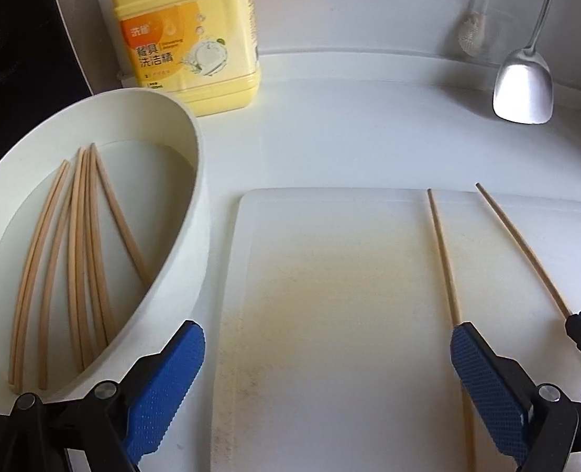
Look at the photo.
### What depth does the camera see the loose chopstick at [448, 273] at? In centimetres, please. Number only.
20.0

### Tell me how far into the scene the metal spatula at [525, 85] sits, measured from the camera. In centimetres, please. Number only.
27.3

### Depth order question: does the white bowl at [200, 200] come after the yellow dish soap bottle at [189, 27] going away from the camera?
no

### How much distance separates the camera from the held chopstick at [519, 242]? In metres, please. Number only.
0.210

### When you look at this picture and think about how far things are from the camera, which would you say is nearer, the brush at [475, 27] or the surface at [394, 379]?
surface at [394, 379]

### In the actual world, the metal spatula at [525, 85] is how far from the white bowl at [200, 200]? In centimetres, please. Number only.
37.3

